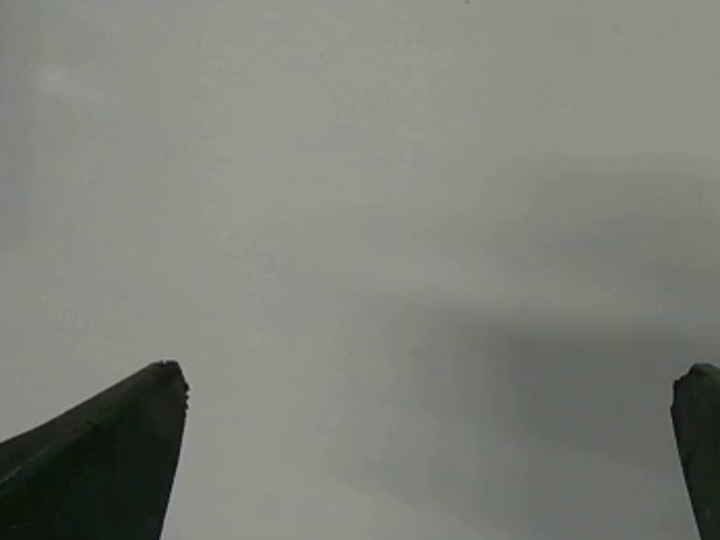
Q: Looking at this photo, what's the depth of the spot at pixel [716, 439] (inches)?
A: 4.8 in
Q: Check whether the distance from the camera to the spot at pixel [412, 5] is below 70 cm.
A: yes
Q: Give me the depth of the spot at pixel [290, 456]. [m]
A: 0.334 m
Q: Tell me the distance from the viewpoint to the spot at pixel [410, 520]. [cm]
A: 30.2 cm
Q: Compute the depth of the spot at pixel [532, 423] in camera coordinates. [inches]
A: 10.7 in
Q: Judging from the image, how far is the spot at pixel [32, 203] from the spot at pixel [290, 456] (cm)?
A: 19.7 cm
